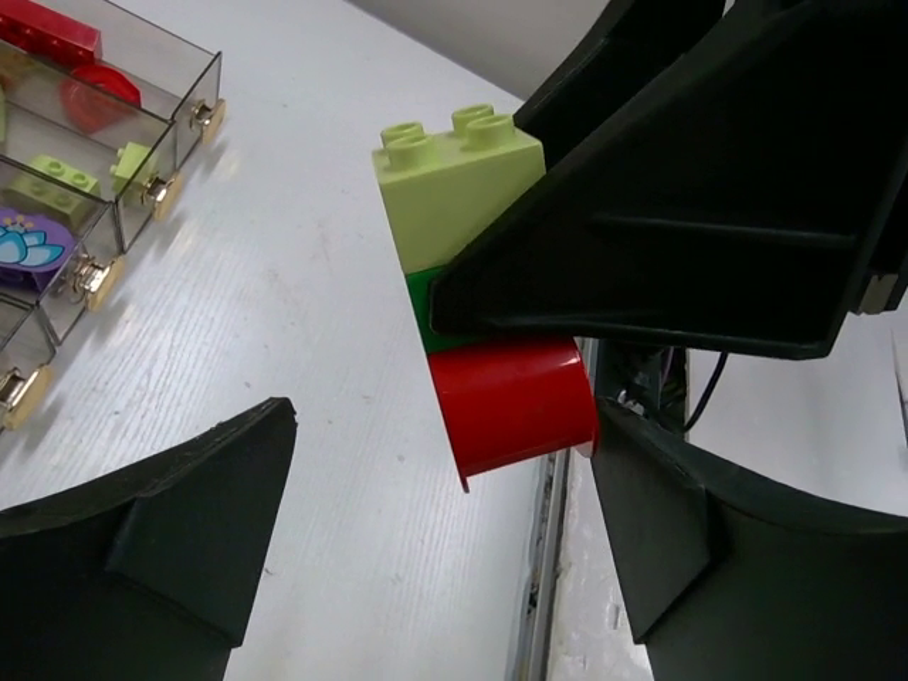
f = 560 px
<question>Which way should I jog the tool to line it up with the green brick near 33,195, left or right?
Options: left | right</question>
<answer>left</answer>
<question>How far left or right of the fingertips is the pale yellow-green brick near 446,183 in m?</question>
<answer>Right by 0.004 m</answer>
